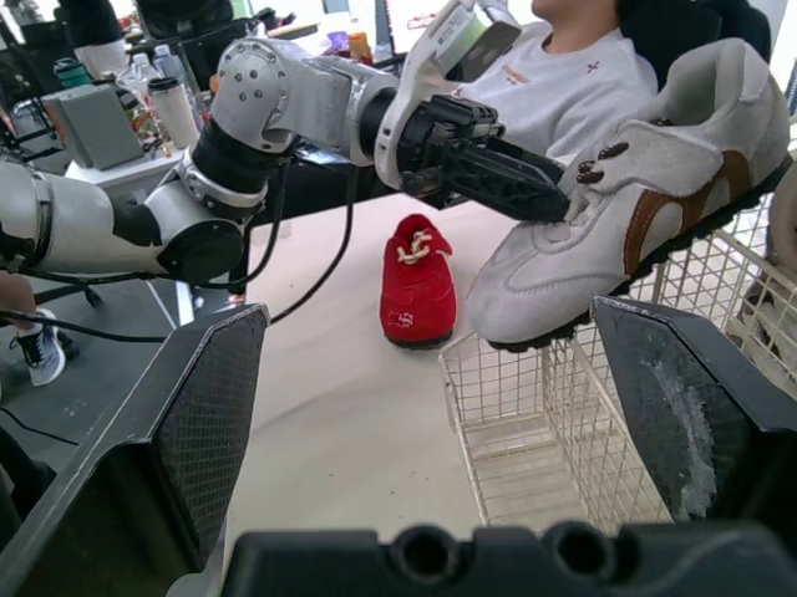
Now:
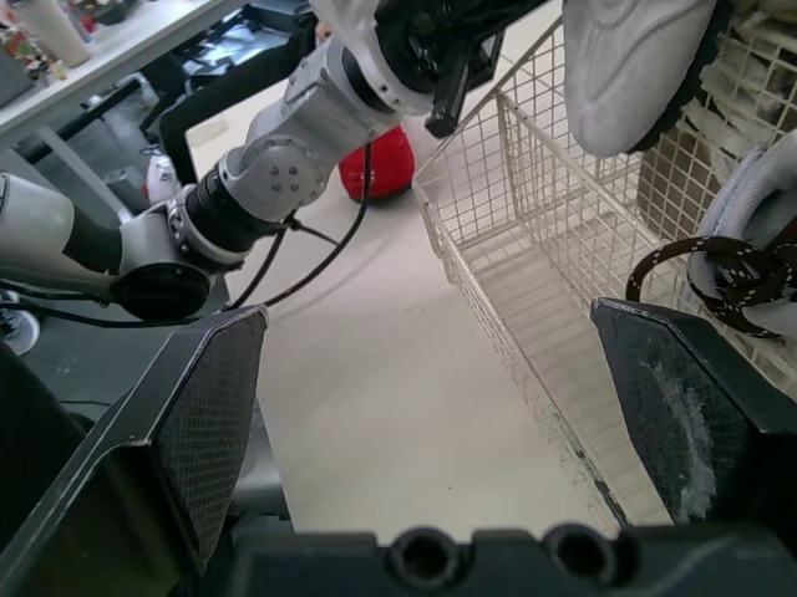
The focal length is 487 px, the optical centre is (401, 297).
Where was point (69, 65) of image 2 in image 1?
[177, 146]
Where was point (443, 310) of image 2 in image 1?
[446, 484]
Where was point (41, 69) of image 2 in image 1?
[155, 144]
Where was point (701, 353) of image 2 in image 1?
on the gripper
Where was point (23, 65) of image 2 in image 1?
[141, 138]
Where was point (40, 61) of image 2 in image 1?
[156, 138]
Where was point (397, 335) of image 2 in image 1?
[390, 499]
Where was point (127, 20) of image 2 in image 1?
hidden
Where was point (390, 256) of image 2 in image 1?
[405, 407]
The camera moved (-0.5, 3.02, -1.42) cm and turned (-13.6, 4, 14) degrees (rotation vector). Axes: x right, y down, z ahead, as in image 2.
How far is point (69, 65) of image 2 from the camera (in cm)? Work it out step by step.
In image 1: (177, 146)
Lens distortion: small
Corrected for the turn = (177, 146) rotated by (13.6, -4, -14) degrees = (60, 73)
Disparity in x = 60 − 69 = -9 px, too small to triangulate
Estimated depth ≈ 102.3 cm
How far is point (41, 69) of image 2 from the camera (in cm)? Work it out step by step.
In image 1: (155, 144)
Lens distortion: small
Corrected for the turn = (155, 144) rotated by (13.6, -4, -14) degrees = (34, 77)
Disparity in y = 77 − 69 = 8 px, too small to triangulate
Estimated depth ≈ 104.1 cm
